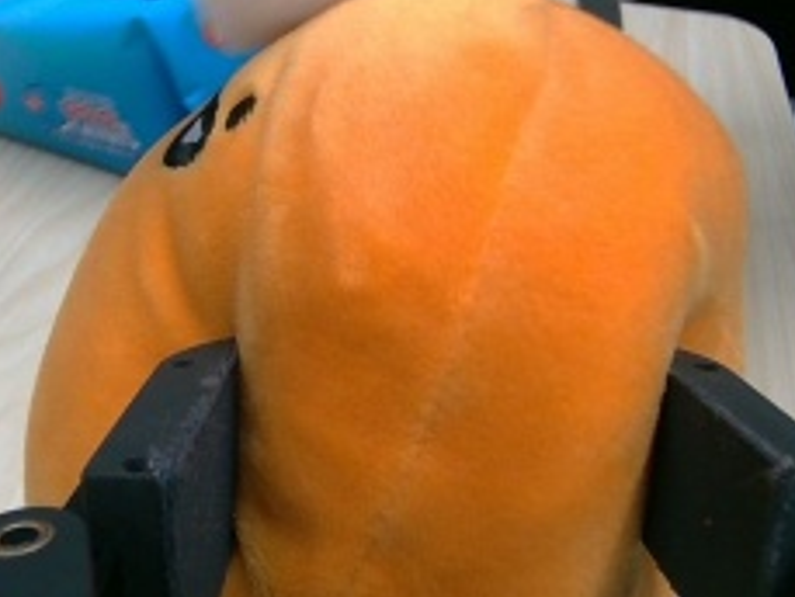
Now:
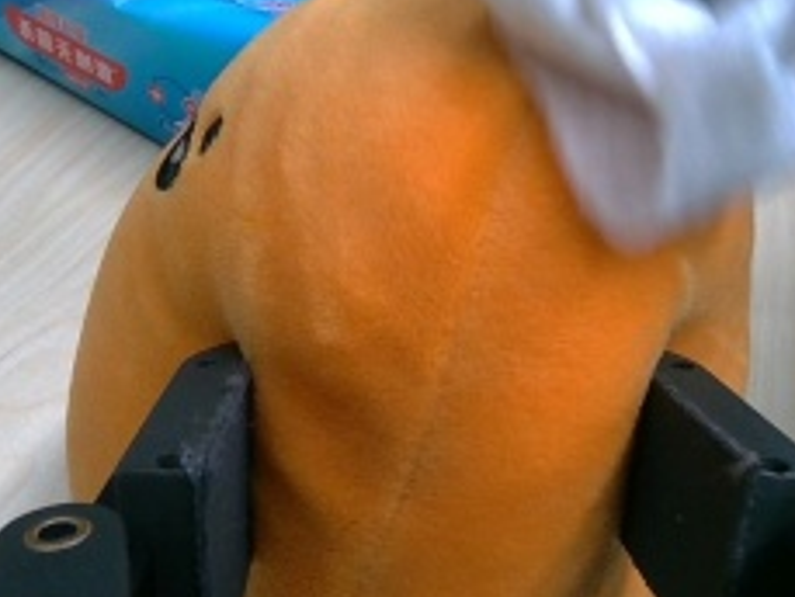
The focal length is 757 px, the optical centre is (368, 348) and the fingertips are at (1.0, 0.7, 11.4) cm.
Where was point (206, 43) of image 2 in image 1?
[71, 38]
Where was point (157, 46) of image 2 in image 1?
[23, 53]
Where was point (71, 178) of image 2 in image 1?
out of view
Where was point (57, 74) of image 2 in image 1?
out of view
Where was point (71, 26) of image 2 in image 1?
out of view
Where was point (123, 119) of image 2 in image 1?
[13, 135]
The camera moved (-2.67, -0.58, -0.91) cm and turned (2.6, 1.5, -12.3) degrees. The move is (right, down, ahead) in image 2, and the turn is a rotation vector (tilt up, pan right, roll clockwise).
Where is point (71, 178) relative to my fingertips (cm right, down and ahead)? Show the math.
In image 1: out of view, so can't triangulate
Depth by eye ≈ 26.8 cm
Right of the camera = (x - centre x) × depth / focal length = (71 - 368) × 26.8 / 757 = -10.5 cm
Down from the camera = (y - centre y) × depth / focal length = (178 - 348) × 26.8 / 757 = -6.0 cm
Offset = (right, down, depth) - fingertips = (-10.5, -6.0, 26.8) - (1.0, 0.7, 11.4) = (-11.5, -6.7, 15.4) cm
Is that point where the fingertips would close? no
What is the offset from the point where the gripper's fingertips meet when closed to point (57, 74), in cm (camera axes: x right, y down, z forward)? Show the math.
In image 1: out of view, so can't triangulate
Depth by eye ≈ 29.0 cm
Right of the camera = (x - centre x) × depth / focal length = (57 - 368) × 29.0 / 757 = -11.9 cm
Down from the camera = (y - centre y) × depth / focal length = (74 - 348) × 29.0 / 757 = -10.5 cm
Offset = (right, down, depth) - fingertips = (-11.9, -10.5, 29.0) - (1.0, 0.7, 11.4) = (-12.9, -11.2, 17.6) cm
Is that point where the fingertips would close? no
